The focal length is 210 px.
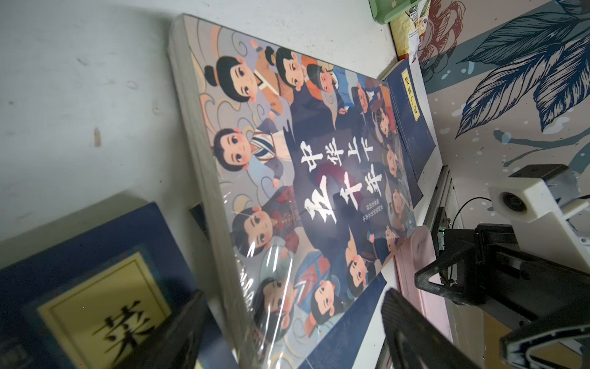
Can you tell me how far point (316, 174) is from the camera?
14.2 centimetres

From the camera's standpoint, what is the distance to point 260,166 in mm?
112

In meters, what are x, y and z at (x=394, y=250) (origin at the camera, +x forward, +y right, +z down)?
(0.206, 0.099, 0.065)

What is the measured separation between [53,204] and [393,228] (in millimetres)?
238

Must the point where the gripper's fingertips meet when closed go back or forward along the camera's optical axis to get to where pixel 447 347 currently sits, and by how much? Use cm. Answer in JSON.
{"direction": "back", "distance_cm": 3.2}

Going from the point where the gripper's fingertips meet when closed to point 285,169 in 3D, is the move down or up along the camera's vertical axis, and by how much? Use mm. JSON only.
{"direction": "up", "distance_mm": 56}

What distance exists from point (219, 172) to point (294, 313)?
81 millimetres

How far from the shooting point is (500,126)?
21.18 inches

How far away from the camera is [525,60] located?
46.8 centimetres

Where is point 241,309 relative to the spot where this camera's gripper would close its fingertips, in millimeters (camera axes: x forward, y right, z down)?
(5, -24, 7)

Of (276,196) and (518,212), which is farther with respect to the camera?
(518,212)

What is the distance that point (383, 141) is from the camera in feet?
0.734

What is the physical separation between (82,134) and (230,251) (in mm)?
80

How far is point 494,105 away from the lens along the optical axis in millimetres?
530

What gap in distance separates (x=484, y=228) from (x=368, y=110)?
22.4 centimetres

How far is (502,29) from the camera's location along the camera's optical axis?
0.473m

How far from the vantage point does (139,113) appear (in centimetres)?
10.5

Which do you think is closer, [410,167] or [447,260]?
[447,260]

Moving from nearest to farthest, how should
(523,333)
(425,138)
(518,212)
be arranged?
1. (523,333)
2. (518,212)
3. (425,138)

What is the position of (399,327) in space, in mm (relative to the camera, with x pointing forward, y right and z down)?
(80, 41, 54)

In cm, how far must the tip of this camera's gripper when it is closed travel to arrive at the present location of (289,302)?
2.1

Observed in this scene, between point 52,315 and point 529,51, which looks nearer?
point 52,315

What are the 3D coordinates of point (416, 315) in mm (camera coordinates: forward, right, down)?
(75, 45, 46)

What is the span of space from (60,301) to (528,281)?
0.324m

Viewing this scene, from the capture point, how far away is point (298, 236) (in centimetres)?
12.3

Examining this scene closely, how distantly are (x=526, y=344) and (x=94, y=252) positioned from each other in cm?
24.9

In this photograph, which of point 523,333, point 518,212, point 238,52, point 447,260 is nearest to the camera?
point 238,52
